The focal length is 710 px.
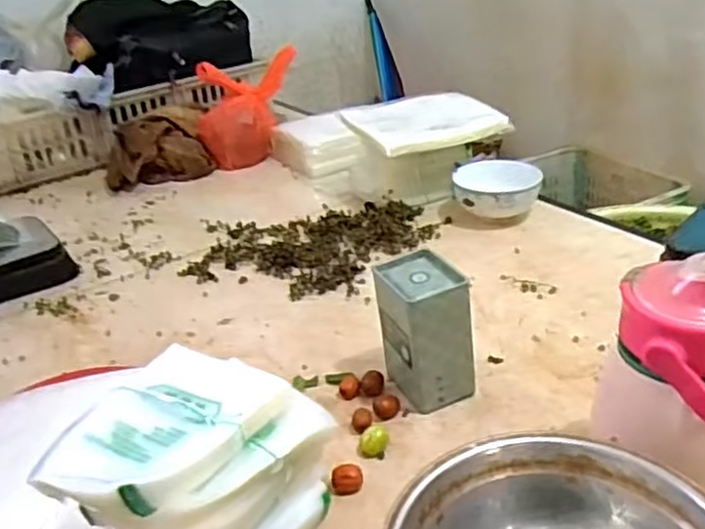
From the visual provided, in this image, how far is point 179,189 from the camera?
120.5cm

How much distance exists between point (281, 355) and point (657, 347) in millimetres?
392

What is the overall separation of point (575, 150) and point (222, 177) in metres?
0.881

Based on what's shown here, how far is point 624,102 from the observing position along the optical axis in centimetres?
158.3

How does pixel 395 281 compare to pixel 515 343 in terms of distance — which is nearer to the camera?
pixel 395 281

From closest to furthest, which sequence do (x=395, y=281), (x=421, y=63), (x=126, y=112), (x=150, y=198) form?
(x=395, y=281) < (x=150, y=198) < (x=126, y=112) < (x=421, y=63)

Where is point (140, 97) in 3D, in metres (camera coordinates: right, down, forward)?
(-0.391, -0.309, 1.313)

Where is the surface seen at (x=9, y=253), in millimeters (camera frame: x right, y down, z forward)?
(-433, -14, 899)

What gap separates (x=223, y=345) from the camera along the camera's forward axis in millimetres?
761

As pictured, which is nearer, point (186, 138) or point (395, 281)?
point (395, 281)

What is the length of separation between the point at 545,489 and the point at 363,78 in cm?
180.3

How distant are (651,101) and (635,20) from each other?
0.173 m

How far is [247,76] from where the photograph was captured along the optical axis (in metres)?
1.439

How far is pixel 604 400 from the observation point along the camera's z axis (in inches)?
20.00

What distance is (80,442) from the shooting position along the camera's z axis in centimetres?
43.2

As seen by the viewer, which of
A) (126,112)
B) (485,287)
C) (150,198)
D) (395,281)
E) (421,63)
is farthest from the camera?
(421,63)

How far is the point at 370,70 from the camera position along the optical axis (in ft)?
6.927

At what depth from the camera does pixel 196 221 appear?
1.060 meters

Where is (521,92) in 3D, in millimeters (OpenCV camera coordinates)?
(421, -428, 1771)

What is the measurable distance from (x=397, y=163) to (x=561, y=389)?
452mm

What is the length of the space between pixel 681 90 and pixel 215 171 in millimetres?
965

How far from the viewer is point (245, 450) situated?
43.9cm
